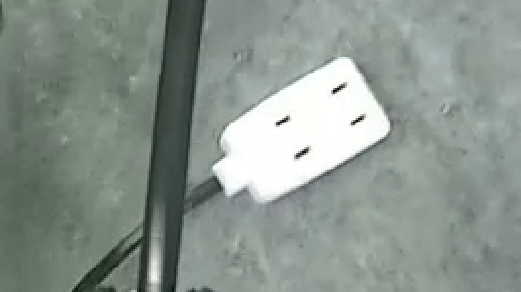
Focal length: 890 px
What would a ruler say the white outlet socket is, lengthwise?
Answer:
0.057 m
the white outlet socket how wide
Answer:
0.030 m
